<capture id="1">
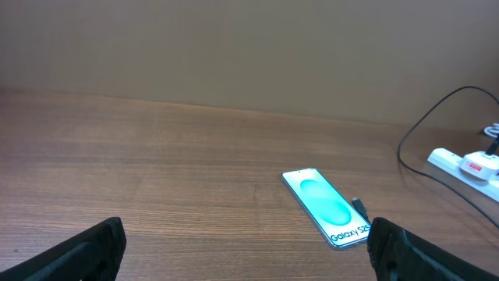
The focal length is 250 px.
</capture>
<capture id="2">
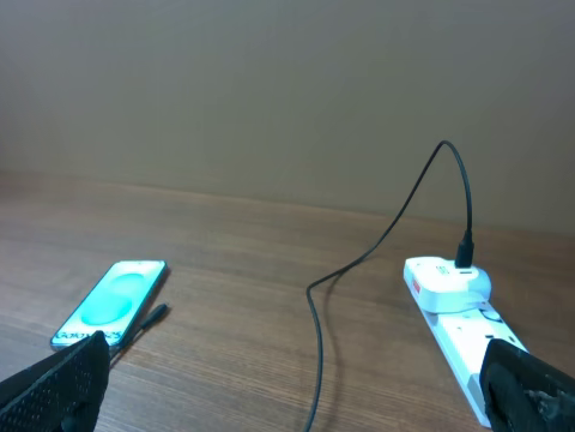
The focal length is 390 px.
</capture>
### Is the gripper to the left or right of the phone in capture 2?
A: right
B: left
A

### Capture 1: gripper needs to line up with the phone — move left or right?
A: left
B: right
B

